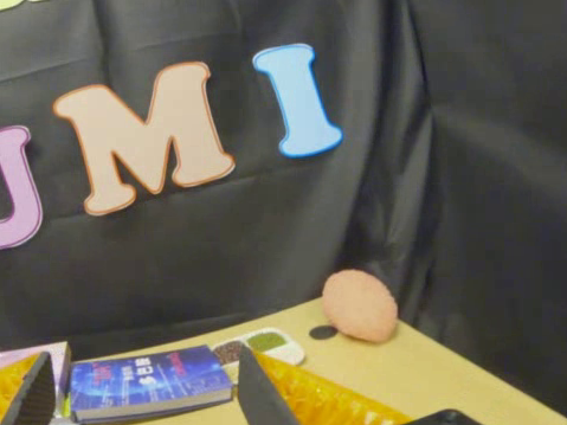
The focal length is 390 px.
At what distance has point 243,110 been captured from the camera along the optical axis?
0.860 meters

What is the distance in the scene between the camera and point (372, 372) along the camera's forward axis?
0.566m

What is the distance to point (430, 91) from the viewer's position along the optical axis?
937 millimetres

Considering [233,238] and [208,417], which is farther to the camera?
[233,238]

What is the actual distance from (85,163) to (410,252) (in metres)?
0.832

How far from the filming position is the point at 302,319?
780 millimetres

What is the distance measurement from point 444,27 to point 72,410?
118.6 centimetres

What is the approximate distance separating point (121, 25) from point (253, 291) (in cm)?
78.9

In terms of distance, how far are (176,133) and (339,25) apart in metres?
0.540

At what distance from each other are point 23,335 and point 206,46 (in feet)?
3.022

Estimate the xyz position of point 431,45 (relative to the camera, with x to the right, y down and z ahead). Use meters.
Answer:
(0.426, -0.477, 0.882)

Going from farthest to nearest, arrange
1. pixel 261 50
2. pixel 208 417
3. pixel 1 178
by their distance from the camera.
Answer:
pixel 261 50, pixel 1 178, pixel 208 417

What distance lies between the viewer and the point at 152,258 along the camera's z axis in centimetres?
83.0

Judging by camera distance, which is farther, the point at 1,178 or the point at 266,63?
the point at 266,63

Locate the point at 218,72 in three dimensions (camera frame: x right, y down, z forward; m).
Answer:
(-0.132, -0.366, 0.829)

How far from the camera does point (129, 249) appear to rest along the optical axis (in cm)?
81.0

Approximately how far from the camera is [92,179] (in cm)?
76.3

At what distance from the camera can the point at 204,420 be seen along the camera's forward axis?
1.650ft

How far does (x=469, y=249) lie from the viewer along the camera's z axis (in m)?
0.923

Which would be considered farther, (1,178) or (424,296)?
(424,296)

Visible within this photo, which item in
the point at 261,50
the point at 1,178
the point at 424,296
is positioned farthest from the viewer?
the point at 424,296

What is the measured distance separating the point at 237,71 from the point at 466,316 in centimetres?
91.3

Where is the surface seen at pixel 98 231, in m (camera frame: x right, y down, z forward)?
(-0.402, 0.050, 0.782)
